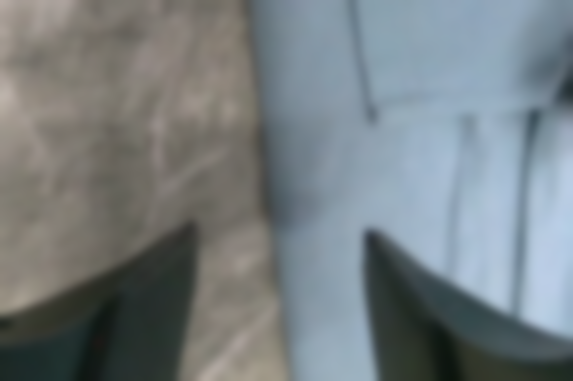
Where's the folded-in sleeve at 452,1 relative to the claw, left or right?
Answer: right
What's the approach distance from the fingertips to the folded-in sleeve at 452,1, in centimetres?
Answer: 11.4
